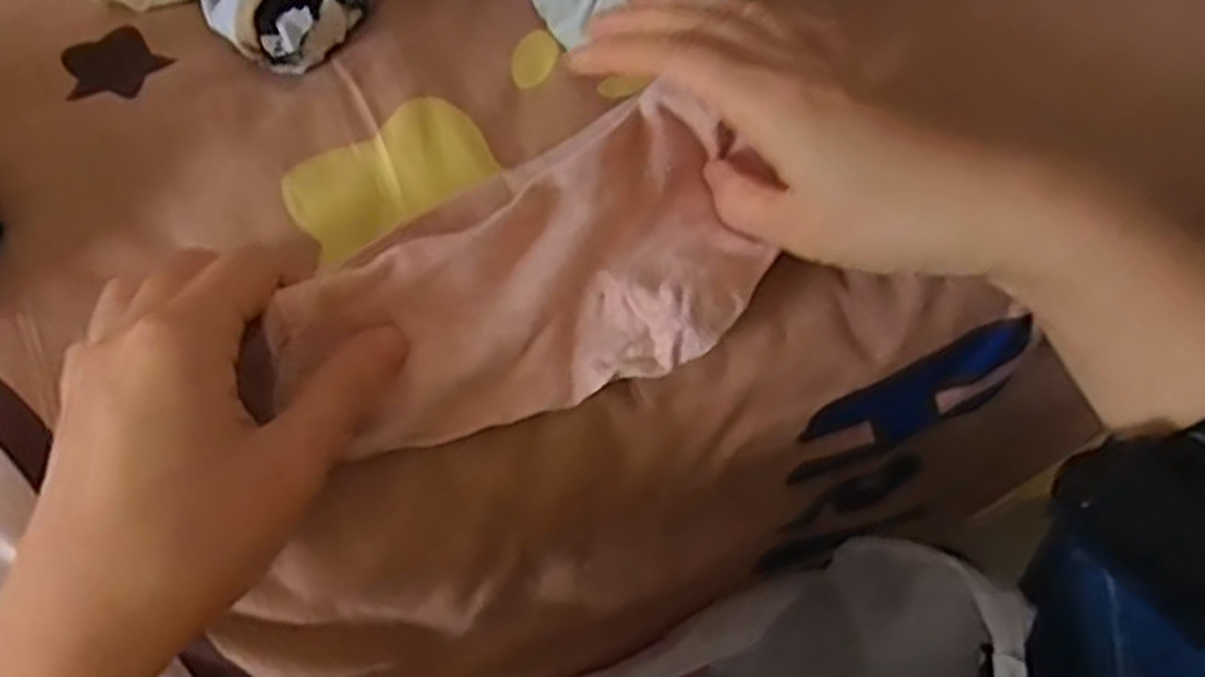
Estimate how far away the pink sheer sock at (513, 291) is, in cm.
32.1
